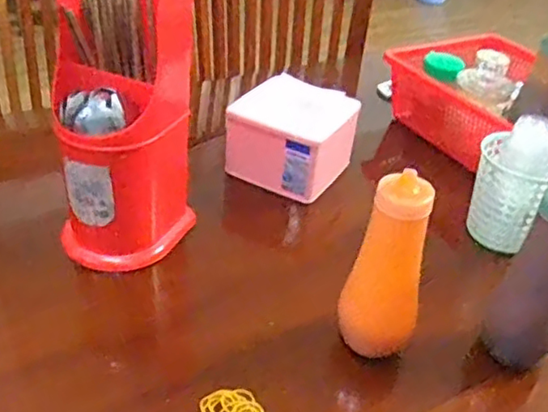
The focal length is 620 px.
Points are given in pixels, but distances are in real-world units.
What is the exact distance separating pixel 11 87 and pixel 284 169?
1.771 ft

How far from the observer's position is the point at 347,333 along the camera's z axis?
56.1cm

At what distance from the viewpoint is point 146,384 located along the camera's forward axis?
0.820m

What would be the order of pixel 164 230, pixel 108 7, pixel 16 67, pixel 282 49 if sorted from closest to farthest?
pixel 108 7
pixel 164 230
pixel 16 67
pixel 282 49

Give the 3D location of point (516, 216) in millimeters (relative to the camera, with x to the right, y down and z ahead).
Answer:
(254, 11, 650)

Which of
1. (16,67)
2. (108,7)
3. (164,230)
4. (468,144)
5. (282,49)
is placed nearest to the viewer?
(108,7)

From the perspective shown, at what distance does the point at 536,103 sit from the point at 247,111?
40.0 centimetres

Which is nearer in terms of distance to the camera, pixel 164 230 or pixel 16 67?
pixel 164 230

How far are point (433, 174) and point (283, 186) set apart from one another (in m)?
0.269

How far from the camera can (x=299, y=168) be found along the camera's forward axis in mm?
718

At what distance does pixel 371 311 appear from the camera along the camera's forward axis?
1.760 ft

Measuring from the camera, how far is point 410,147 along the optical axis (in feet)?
3.047

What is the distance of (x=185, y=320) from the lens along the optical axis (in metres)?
0.819

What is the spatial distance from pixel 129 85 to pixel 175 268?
1.025ft

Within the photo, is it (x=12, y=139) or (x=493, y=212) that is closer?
(x=493, y=212)

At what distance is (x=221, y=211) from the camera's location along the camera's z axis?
0.817 metres

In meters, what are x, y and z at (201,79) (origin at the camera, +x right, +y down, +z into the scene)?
(-0.089, -0.154, 0.762)

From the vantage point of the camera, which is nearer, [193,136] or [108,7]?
[108,7]

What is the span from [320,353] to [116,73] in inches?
18.08

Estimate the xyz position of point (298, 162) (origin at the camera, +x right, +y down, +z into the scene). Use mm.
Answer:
(28, -50, 716)

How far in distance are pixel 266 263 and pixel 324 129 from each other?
21.2cm

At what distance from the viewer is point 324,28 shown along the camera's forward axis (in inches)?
43.75

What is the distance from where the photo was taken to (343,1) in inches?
42.73
